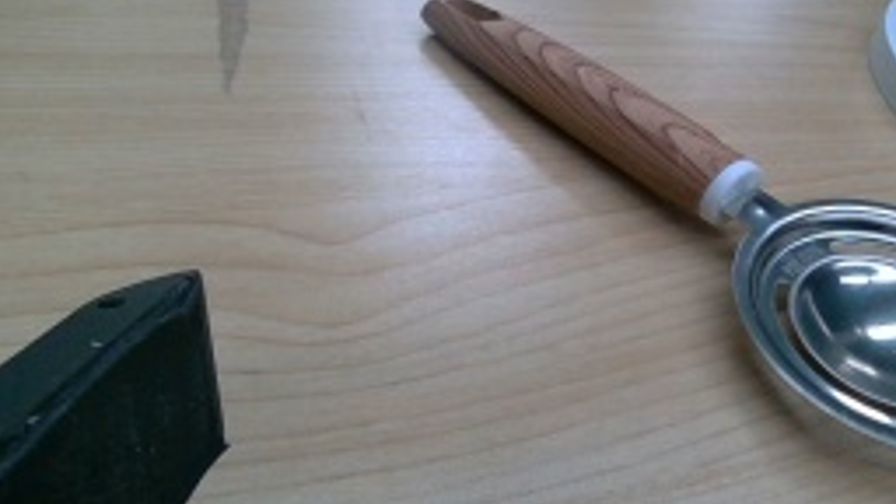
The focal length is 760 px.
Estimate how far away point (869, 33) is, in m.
0.295
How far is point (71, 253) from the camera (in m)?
0.158
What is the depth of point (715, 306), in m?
0.174
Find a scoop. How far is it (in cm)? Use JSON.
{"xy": [862, 281], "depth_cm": 16.4}
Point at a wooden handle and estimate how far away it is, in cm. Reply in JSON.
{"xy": [666, 152], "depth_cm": 18.6}
